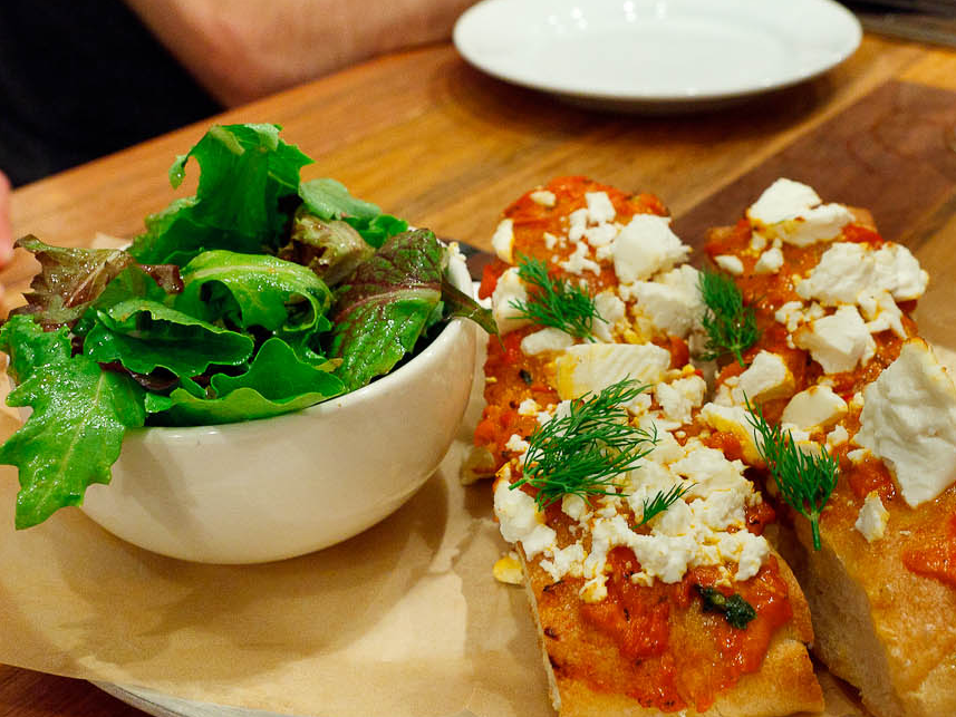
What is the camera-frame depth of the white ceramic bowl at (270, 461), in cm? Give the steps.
Opposite edges: (80, 507), (478, 373)
Actual span across the line of sight ≈ 8.8 cm
Span in the image = √((478 - 80)² + (507 - 373)²) = 420 px
Focal length ≈ 1300 px
Depth = focal length · actual span / span in the image = 1300 · 8.8 / 420 = 27.2 cm
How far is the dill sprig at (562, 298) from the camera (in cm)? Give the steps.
Opposite edges: (517, 271), (597, 315)
Actual span across the line of sight ≈ 2.3 cm
Span in the image = √((597 - 517)² + (315 - 271)²) = 91 px
Depth = focal length · actual span / span in the image = 1300 · 2.3 / 91 = 32.9 cm
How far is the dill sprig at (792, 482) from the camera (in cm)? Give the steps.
Opposite edges: (751, 400), (818, 549)
Actual span across the line of sight ≈ 3.4 cm
Span in the image = √((818 - 751)² + (549 - 400)²) = 163 px
Depth = focal length · actual span / span in the image = 1300 · 3.4 / 163 = 27.1 cm
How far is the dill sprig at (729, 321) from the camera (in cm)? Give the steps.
Opposite edges: (717, 273), (722, 358)
Actual span across the line of sight ≈ 2.2 cm
Span in the image = √((722 - 717)² + (358 - 273)²) = 85 px
Depth = focal length · actual span / span in the image = 1300 · 2.2 / 85 = 33.6 cm
